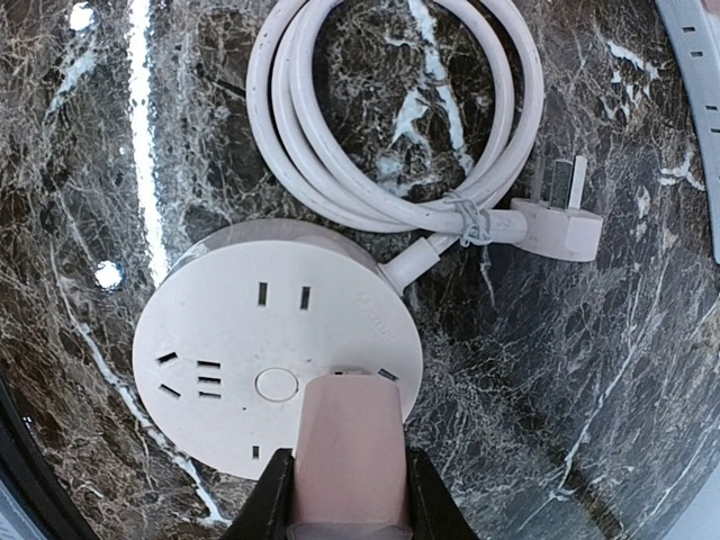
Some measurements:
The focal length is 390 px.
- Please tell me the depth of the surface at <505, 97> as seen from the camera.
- Close to 4.9 inches.
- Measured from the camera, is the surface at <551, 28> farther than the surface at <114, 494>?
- No
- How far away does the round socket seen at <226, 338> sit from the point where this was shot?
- The depth is 4.4 inches.
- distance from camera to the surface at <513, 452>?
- Estimated at 7.8 inches.
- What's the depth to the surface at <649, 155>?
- 5.7 inches.
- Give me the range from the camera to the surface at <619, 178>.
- It's 5.8 inches away.
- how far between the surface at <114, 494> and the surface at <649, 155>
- Estimated: 13.5 inches.
